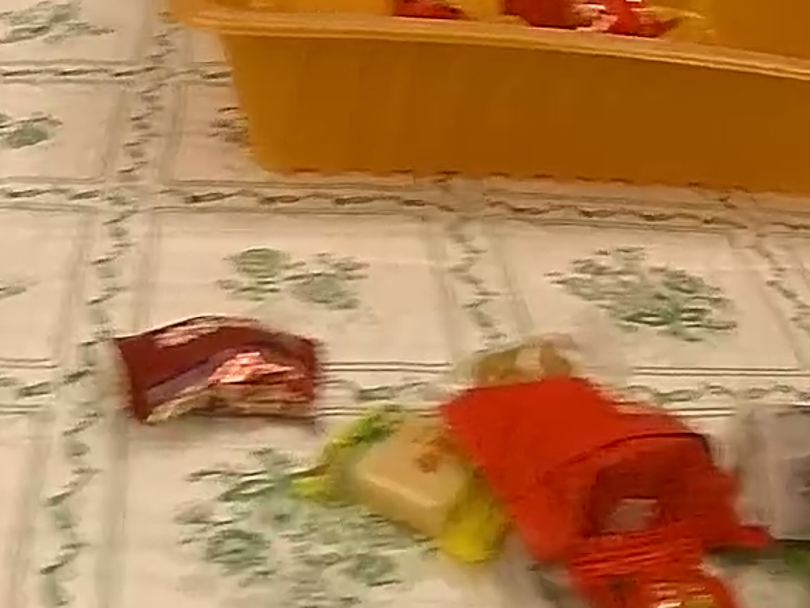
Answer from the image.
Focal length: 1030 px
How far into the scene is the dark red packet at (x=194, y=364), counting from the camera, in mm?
~229 mm.
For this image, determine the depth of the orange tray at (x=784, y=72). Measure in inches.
~11.5 in.
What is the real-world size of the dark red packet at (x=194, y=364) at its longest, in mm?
~46 mm.
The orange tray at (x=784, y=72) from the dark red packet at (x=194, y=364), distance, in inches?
~7.6 in.
